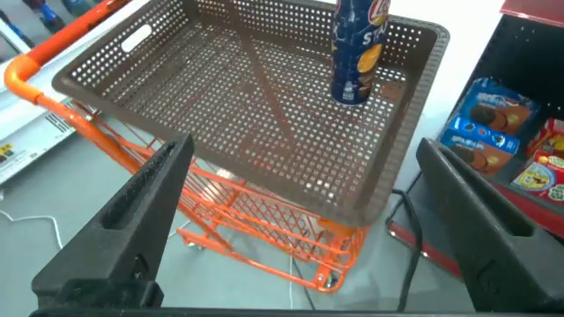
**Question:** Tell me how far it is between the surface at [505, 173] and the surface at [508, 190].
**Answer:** approx. 0.041 m

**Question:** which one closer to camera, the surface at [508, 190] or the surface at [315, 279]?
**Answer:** the surface at [508, 190]

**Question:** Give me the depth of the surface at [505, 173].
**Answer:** approx. 0.659 m

